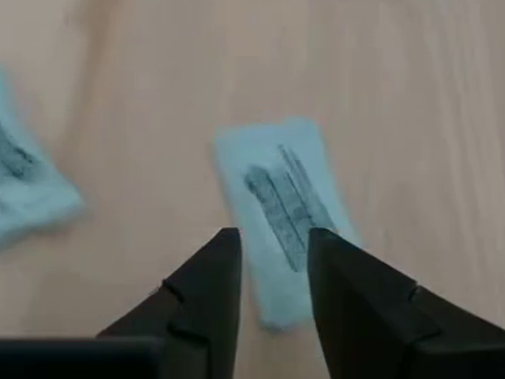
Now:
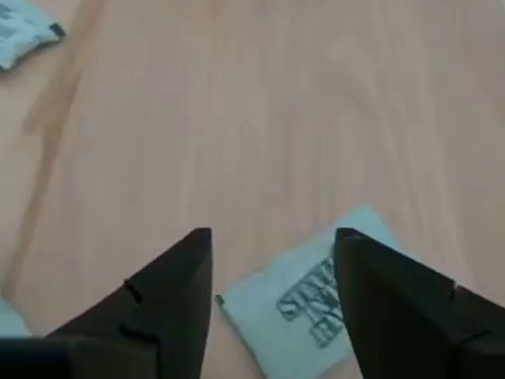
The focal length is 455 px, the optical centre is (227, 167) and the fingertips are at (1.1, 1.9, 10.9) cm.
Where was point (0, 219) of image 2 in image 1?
[51, 105]
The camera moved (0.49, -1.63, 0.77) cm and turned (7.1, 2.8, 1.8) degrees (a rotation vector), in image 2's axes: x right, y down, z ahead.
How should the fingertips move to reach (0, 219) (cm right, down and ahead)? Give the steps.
Match in image 1: (51, 105)
Lens distortion: small
Without the rotation = (51, 105) rotated by (-7.1, -2.8, -1.8) degrees = (26, 167)
Shift in y = 167 − 219 = -52 px
Pixels from centre = 167 − 167 = 0 px
Depth = (focal length × move down − pixels from centre × move ahead) / shift = (455 × (-1.63) − 0 × 0.77) / (-52) = (-741.65 − 0) / (-52) = -741.65 / (-52) = 14.3 cm
Right of the camera = (x − centre x) × depth / focal length = (0 − 227) × 14.3 / 455 = -7.1 cm
Down from the camera = (y − centre y) × depth / focal length = (219 − 167) × 14.3 / 455 = 1.6 cm
Offset = (right, down, depth) − fingertips = (-7.1, 1.6, 14.3) − (1.1, 1.9, 10.9) = (-8.2, -0.3, 3.4) cm
Between the fingers? no
